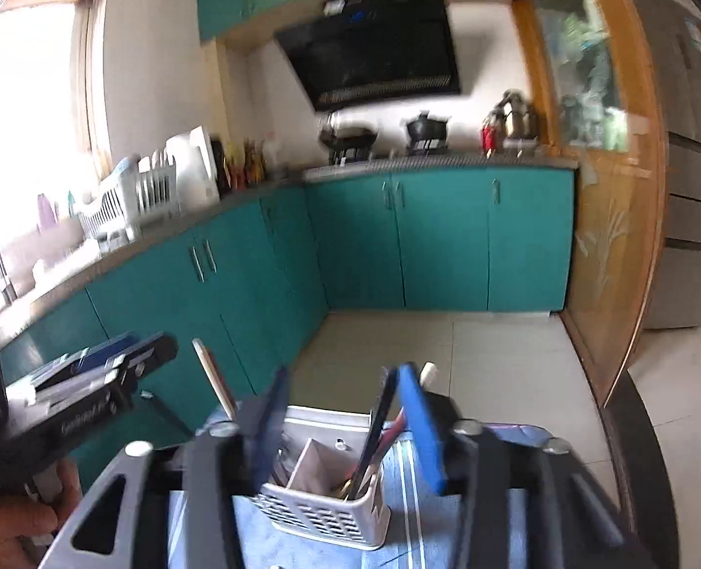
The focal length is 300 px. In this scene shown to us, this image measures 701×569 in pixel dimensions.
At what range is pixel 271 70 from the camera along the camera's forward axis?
1591 mm

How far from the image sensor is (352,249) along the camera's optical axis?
4.802 feet

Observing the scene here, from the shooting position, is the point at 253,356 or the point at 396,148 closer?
the point at 253,356

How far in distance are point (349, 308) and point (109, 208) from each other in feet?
4.084

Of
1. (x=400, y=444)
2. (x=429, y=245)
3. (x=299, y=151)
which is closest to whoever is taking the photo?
(x=400, y=444)

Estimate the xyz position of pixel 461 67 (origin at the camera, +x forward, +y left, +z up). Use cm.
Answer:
(132.1, -63.0, 125.0)

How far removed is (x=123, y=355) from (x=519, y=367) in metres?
1.273

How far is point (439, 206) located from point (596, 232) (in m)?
0.692

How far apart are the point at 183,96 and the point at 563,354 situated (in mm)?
2225

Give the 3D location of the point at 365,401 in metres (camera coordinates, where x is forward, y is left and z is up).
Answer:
(1.066, -0.056, -0.431)

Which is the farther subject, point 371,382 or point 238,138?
point 238,138

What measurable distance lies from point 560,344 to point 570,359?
0.347ft

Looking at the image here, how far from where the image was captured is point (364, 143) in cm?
141.8

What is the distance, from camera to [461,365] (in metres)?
1.155

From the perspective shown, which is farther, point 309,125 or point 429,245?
point 309,125

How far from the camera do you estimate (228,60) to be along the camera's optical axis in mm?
1415

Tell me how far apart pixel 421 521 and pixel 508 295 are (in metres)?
1.287

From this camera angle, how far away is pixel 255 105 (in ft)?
5.633

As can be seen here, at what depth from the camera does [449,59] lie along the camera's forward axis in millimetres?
1195

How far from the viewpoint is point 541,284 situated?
1.249 m

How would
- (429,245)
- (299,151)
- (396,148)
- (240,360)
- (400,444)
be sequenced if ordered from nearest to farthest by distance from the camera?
(400,444)
(240,360)
(429,245)
(396,148)
(299,151)

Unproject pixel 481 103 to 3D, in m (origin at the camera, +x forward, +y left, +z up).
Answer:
(1.384, -0.740, 1.035)

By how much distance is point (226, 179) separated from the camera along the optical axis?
3.799 feet
